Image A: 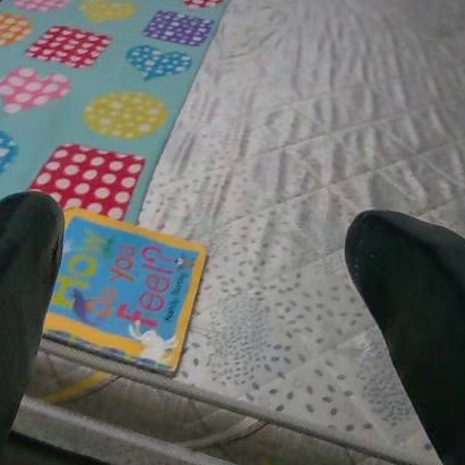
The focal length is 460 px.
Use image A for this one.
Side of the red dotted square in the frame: left.
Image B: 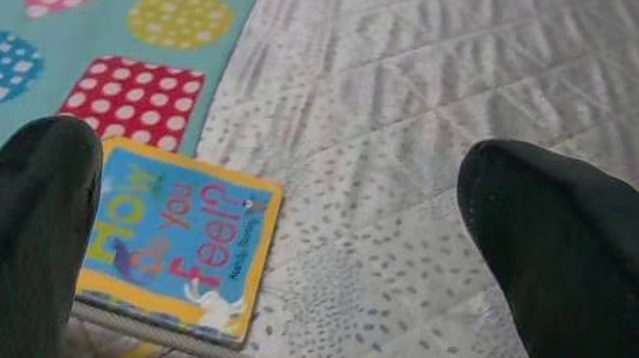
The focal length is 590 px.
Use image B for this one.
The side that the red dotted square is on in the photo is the left.
